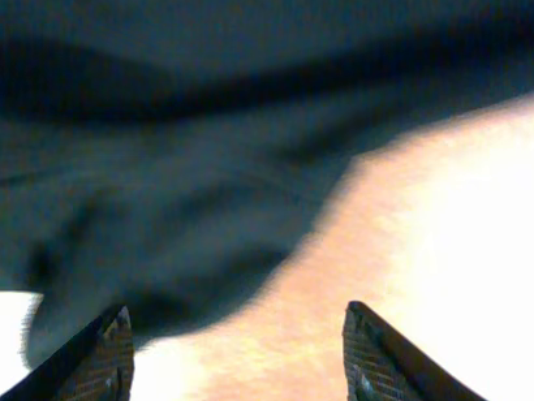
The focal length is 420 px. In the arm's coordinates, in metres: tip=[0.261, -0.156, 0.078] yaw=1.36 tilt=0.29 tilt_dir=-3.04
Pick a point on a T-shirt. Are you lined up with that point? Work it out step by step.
T-shirt: pixel (140, 89)
Spot straight below the gripper: (258, 219)
Error right in the image ≈ -0.049 m
Error up in the image ≈ 0.054 m
Image right, in the arm's axes = (cos(yaw), sin(yaw)) = (cos(1.36), sin(1.36)) = (0.209, 0.978)
Image up, in the arm's axes = (-sin(yaw), cos(yaw)) = (-0.978, 0.209)
Move = error right × image right + error up × image up = -0.049 × (0.209, 0.978) + 0.054 × (-0.978, 0.209) = (-0.063, -0.037) m
New position = tip + move = (0.261, -0.156) + (-0.063, -0.037) = (0.198, -0.193) m
Length of the move = √((-0.063)² + (-0.037)²) = 0.073 m
Lined up (within 0.02 m)? 0.073 ≥ 0.02, so no
